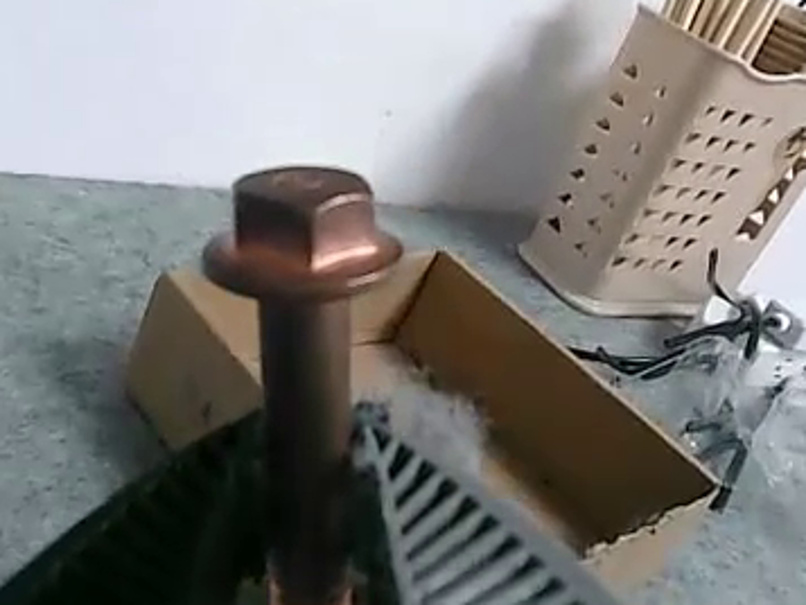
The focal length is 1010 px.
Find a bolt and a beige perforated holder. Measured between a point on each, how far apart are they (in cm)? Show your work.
Bolt: at (301, 373), depth ≈ 10.5 cm
Beige perforated holder: at (712, 136), depth ≈ 56.5 cm
Gap in the image plane ≈ 23.0 cm
Depth gap = 56.5 - 10.5 = 46.0 cm
Straight-line distance = √(gap in the image plane² + depth gap²) = √(23.0² + 46.0²) = 51.4 cm
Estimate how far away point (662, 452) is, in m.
0.377
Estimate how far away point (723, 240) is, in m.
0.625
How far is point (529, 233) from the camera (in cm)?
66.1
